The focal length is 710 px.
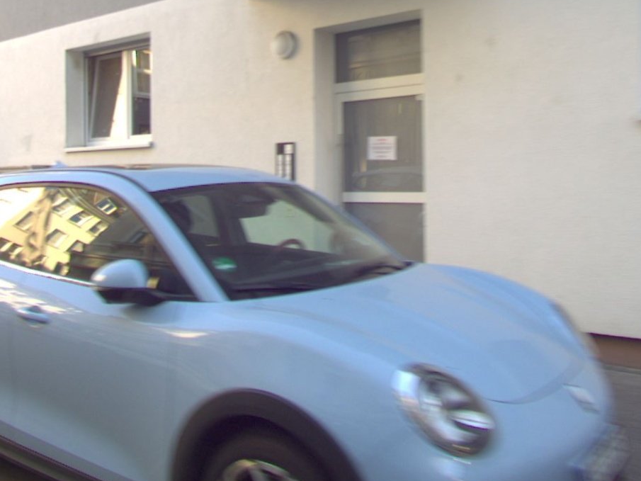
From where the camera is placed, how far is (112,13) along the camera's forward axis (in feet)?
27.5

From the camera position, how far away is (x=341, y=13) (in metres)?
6.41

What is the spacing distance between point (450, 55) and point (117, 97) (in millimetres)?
4932

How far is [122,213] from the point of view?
3014 millimetres

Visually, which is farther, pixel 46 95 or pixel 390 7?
pixel 46 95

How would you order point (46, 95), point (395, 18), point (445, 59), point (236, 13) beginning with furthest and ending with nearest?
1. point (46, 95)
2. point (236, 13)
3. point (395, 18)
4. point (445, 59)

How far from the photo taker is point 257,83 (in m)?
7.07

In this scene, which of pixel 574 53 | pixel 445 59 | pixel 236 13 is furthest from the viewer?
pixel 236 13

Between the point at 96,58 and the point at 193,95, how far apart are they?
8.43 ft

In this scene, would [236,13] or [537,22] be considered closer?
[537,22]

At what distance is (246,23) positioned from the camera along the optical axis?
7084mm

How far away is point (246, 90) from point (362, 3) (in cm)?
156

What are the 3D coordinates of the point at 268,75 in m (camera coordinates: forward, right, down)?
(6.99, -0.53, -1.62)

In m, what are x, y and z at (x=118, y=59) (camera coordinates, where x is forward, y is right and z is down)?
(9.00, -2.66, -2.30)

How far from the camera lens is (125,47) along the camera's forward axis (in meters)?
8.80

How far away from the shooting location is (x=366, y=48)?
664 centimetres

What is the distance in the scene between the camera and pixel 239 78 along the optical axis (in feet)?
23.7

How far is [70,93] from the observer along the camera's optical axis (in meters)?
9.20

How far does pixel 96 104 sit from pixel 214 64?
274cm

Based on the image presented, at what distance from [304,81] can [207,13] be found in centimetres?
159

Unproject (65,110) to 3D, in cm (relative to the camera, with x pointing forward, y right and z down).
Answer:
(917, -341, -169)

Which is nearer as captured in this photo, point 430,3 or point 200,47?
point 430,3

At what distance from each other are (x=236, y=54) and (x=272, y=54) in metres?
0.50
